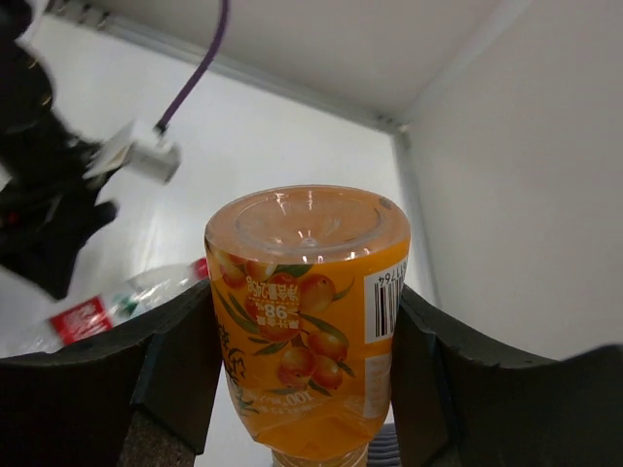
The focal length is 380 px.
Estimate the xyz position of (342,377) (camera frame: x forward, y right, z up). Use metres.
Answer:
(0.105, 0.006, -0.040)

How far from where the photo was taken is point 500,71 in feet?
2.335

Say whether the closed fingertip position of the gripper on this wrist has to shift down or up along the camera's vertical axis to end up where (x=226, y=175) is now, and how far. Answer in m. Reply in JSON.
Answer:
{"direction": "up", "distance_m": 0.112}

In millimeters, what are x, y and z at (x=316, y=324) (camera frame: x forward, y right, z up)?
(97, -1, -24)

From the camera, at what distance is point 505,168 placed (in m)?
0.663

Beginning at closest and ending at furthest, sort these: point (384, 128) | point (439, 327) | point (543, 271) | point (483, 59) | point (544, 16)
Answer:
point (439, 327), point (543, 271), point (544, 16), point (483, 59), point (384, 128)

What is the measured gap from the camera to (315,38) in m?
0.759

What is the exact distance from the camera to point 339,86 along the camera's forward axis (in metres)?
0.866

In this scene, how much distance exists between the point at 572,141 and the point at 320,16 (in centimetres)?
49.0

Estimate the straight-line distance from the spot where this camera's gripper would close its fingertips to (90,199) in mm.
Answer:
257

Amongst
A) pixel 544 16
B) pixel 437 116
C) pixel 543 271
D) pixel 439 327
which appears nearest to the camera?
pixel 439 327

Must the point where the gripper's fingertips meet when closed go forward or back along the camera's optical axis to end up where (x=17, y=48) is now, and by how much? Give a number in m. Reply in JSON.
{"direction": "forward", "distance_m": 0.084}

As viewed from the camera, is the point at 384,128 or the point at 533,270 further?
the point at 384,128

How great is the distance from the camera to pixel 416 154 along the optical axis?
89.1 centimetres

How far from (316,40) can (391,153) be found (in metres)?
0.298

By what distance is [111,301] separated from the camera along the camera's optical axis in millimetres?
430

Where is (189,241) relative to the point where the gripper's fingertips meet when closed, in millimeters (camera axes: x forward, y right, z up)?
(413, -187, 3)

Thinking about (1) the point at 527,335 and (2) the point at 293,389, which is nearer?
(2) the point at 293,389

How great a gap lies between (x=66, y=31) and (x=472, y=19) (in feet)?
2.394

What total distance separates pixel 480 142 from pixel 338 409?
719 millimetres

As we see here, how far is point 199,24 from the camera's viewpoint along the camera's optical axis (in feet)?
2.356

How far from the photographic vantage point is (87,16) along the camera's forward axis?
0.653 metres

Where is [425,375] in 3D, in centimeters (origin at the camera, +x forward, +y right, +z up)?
(8.5, 2.4, -3.2)

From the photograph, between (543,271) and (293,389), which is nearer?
(293,389)

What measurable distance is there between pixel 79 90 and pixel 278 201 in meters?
0.609

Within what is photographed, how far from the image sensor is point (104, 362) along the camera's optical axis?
6.2 cm

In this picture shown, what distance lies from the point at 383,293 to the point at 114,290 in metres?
0.433
